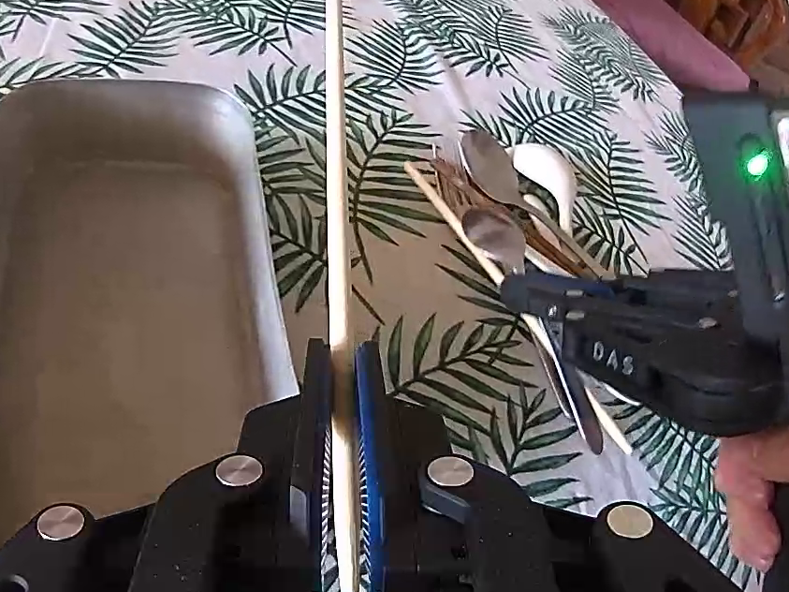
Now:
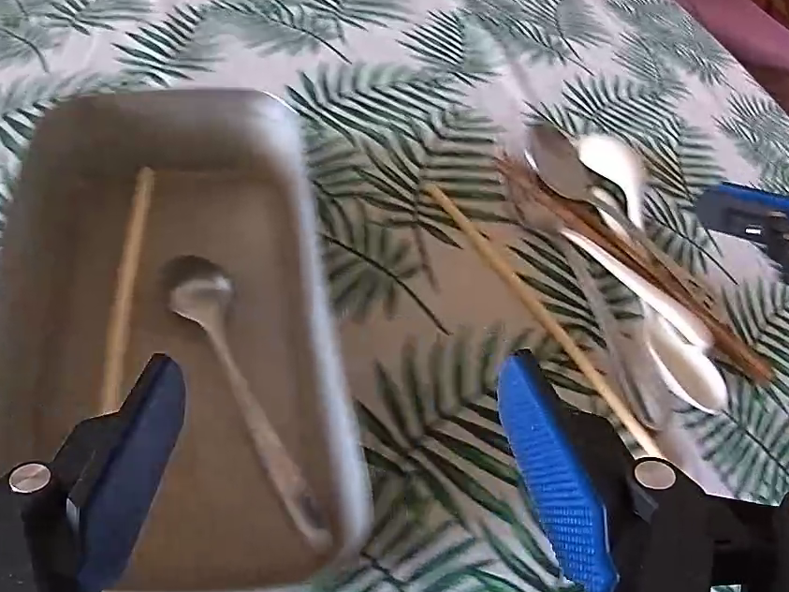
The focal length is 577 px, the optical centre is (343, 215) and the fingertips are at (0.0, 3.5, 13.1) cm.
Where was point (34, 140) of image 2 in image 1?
out of view
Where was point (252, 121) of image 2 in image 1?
[205, 116]
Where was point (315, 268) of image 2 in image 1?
[264, 259]
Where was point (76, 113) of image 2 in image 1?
[35, 100]
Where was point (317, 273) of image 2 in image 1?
[265, 264]
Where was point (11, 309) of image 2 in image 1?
out of view
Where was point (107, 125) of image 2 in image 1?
[65, 113]
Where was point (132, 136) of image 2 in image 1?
[89, 125]
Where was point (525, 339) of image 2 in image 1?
[456, 332]
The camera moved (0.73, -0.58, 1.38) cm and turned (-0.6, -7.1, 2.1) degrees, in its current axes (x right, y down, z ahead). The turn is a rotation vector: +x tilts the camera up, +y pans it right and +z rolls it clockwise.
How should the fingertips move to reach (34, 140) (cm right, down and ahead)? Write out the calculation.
In image 1: out of view, so can't triangulate
Estimated depth ≈ 22.6 cm
Right of the camera ≈ -13.6 cm
Down from the camera ≈ -3.3 cm
From the fingertips = (right, down, depth) − fingertips = (-13.6, -3.3, 22.6) − (0.0, 3.5, 13.1) = (-13.6, -6.8, 9.5) cm
Between the fingers? no
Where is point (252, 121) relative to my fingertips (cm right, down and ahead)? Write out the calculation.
In image 1: (205, 116)
Lens distortion: too large to triangulate
Estimated depth ≈ 27.0 cm
Right of the camera ≈ -4.4 cm
Down from the camera ≈ -4.5 cm
From the fingertips = (right, down, depth) − fingertips = (-4.4, -4.5, 27.0) − (0.0, 3.5, 13.1) = (-4.4, -8.0, 13.9) cm
Between the fingers? no
